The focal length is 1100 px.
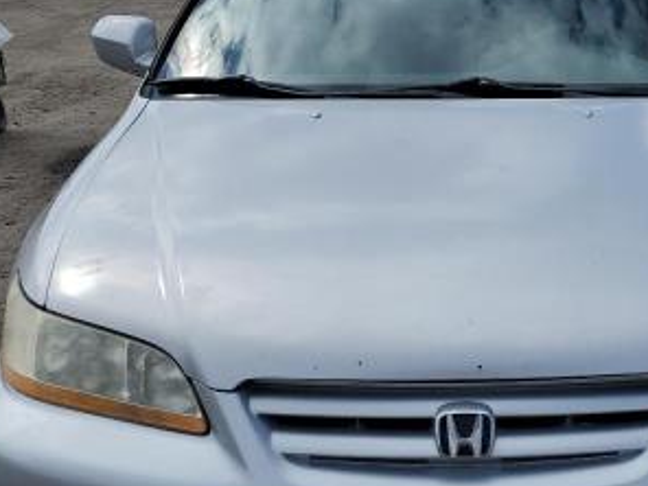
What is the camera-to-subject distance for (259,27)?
3.26 meters

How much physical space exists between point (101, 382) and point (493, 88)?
4.46ft

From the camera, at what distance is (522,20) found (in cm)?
318

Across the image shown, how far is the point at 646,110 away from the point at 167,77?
1344 millimetres

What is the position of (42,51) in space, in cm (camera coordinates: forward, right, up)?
(1340, -322, 221)

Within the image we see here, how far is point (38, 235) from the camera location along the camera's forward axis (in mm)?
2507

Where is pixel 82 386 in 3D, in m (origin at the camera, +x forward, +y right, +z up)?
(2.12, -0.45, -0.27)

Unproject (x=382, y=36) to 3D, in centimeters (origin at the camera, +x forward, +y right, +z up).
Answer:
(316, 17, 59)

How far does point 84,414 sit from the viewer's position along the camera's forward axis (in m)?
2.10

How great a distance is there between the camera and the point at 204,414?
1.99 m

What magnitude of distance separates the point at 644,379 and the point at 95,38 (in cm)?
262

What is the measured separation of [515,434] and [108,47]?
8.19 feet

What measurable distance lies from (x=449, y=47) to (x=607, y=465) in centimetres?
158

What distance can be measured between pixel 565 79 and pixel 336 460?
1491 millimetres

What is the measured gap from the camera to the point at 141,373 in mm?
2063

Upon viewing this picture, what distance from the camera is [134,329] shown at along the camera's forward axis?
2083 mm

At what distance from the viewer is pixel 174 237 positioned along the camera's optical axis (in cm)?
227

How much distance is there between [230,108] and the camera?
9.60ft
